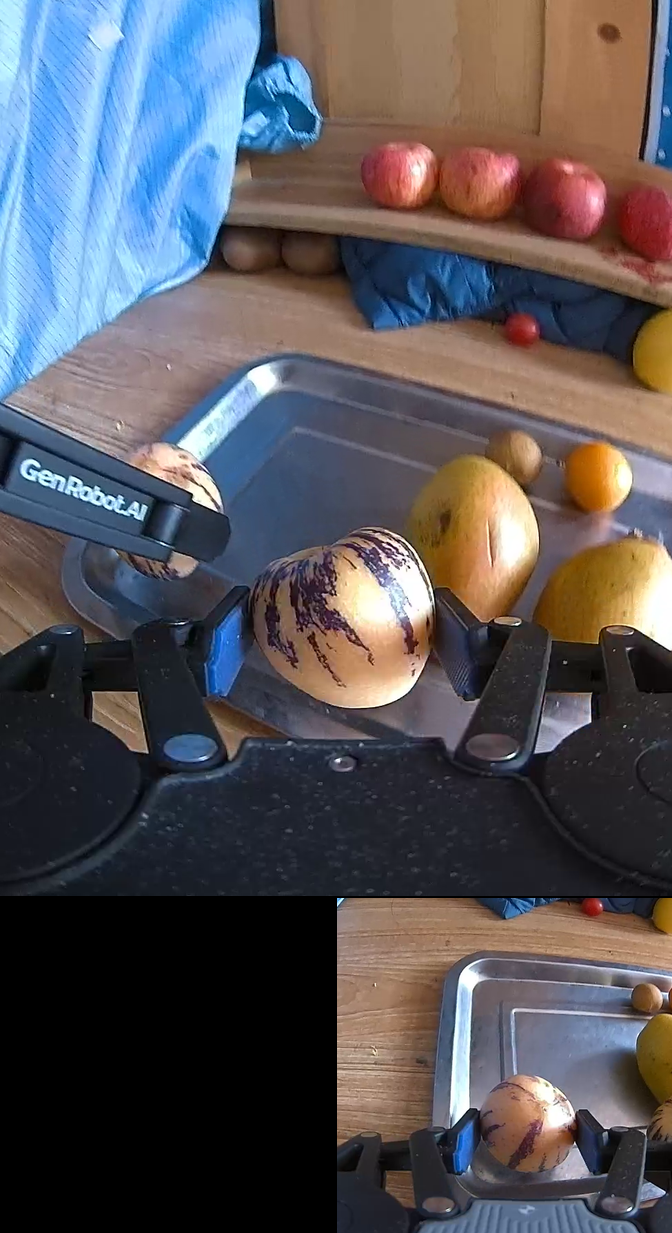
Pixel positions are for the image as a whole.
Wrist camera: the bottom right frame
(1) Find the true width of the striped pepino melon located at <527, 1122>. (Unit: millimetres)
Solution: I'd estimate 43 mm.
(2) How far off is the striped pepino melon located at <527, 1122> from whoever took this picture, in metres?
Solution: Depth: 0.125 m.
